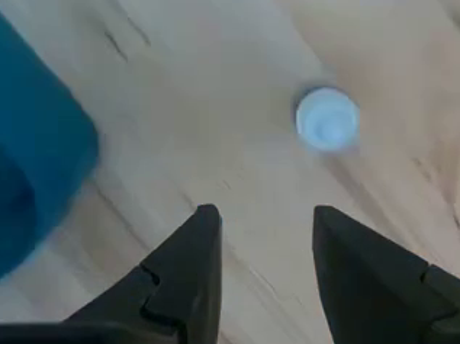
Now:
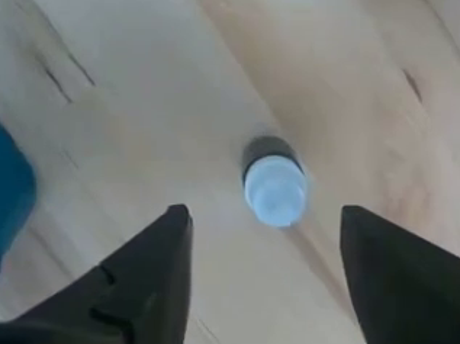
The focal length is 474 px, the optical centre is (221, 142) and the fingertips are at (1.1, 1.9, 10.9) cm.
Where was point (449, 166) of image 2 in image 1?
out of view
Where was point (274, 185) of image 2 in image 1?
[328, 110]
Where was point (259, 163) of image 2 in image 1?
[311, 95]
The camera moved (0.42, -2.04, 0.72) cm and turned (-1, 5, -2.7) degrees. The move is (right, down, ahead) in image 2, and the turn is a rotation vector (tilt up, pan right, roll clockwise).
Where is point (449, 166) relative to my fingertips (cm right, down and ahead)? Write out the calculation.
Same point in image 1: out of view, so can't triangulate
Estimated depth ≈ 16.3 cm
Right of the camera = (x - centre x) × depth / focal length = (449 - 221) × 16.3 / 474 = 7.8 cm
Down from the camera = (y - centre y) × depth / focal length = (166 - 142) × 16.3 / 474 = 0.8 cm
From the fingertips = (right, down, depth) - fingertips = (7.8, 0.8, 16.3) - (1.1, 1.9, 10.9) = (6.7, -1.1, 5.4) cm
Is that point where the fingertips would close? no
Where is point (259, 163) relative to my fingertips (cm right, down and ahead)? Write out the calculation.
Same point in image 1: (311, 95)
Lens distortion: small
Without the rotation = (311, 95) rotated by (1, -5, 2.7) degrees = (271, 91)
Shift in y = 91 - 163 = -72 px
Pixels from centre = 91 - 142 = -51 px
Depth = (focal length × move down - pixels from centre × move ahead) / shift = (474 × (-2.04) - (-51) × 0.72) / (-72) = (-966.96 - (-36.72)) / (-72) = -930.24 / (-72) = 12.9 cm
Right of the camera = (x - centre x) × depth / focal length = (259 - 221) × 12.9 / 474 = 1.0 cm
Down from the camera = (y - centre y) × depth / focal length = (163 - 142) × 12.9 / 474 = 0.6 cm
From the fingertips = (right, down, depth) - fingertips = (1.0, 0.6, 12.9) - (1.1, 1.9, 10.9) = (-0.1, -1.3, 2.0) cm
Is that point where the fingertips would close? no
